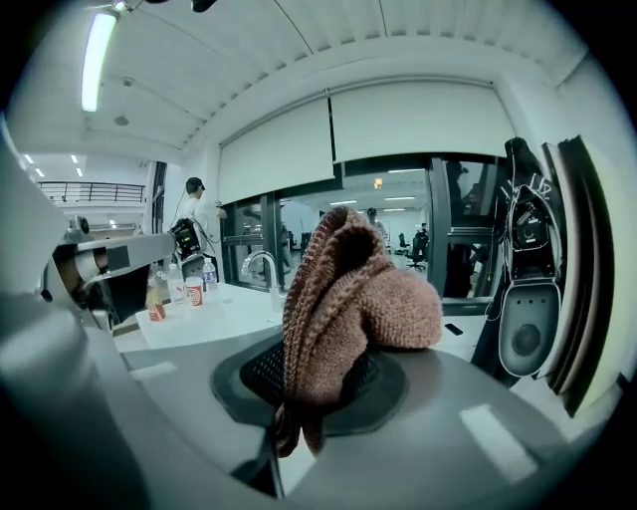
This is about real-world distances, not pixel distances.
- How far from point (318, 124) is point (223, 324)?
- It comes to 1729 millimetres.
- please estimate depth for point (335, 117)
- It's roughly 1145 millimetres from the lens.
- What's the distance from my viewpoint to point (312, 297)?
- 68 millimetres or so.
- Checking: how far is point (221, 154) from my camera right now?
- Point (221, 154) sits about 1834 millimetres away.
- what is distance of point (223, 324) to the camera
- 478 millimetres.
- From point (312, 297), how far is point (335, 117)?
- Best guess: 1682 millimetres.
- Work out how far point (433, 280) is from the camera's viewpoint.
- I'd estimate 1038 millimetres.
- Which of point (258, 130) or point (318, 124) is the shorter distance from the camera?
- It's point (318, 124).
